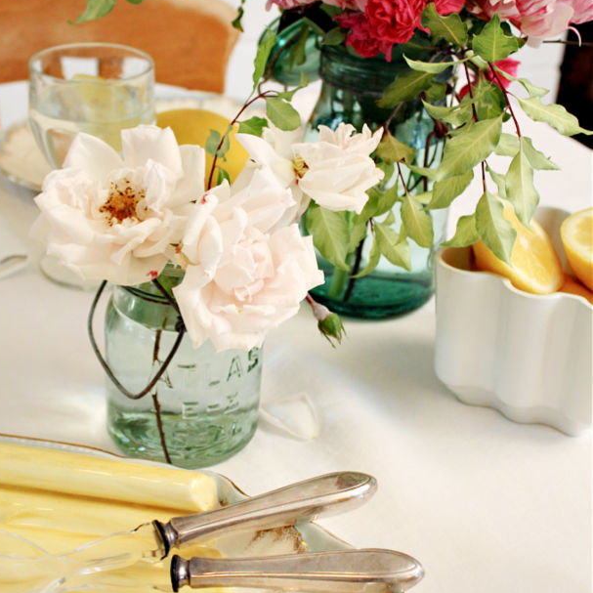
(1) Give me the width of the antique aqua glass jar at (410,129), please. [inches] Return JSON.
Solution: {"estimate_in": 3}
(2) Tell me the distance from the camera to the antique aqua glass jar at (410,129). [inches] Return JSON.
Solution: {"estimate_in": 36}
(3) Looking at the picture, what's the actual width of the clear drinking glass (inches)? Return JSON.
Solution: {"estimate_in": 3}
